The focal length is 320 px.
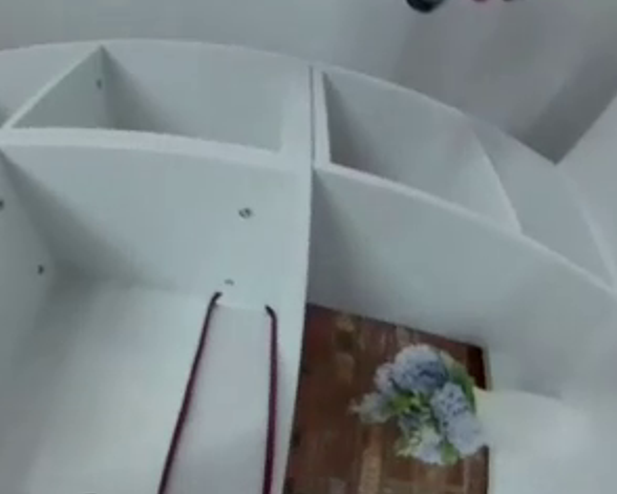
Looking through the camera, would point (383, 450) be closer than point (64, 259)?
No

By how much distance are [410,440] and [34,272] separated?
532 millimetres

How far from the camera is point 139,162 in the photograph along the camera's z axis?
27.7 cm

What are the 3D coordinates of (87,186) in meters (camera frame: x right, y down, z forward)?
(-0.223, -0.078, 0.288)

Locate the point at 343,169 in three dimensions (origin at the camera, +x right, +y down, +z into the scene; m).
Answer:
(0.034, -0.074, 0.325)

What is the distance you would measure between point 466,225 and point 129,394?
0.446 meters

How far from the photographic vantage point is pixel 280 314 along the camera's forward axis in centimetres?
20.0

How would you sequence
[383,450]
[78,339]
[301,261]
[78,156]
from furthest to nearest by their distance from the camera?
1. [383,450]
2. [78,339]
3. [78,156]
4. [301,261]

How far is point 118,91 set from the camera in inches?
19.12

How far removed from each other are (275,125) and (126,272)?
0.349 meters

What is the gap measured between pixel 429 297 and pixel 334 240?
176mm

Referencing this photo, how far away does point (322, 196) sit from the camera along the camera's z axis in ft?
1.103

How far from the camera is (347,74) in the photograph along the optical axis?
0.508 meters

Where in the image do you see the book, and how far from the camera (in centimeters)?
(219, 438), 12.1 centimeters

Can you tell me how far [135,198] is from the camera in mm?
308

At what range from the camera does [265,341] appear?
0.600ft

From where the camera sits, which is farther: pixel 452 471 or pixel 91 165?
pixel 452 471

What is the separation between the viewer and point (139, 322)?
1.295ft
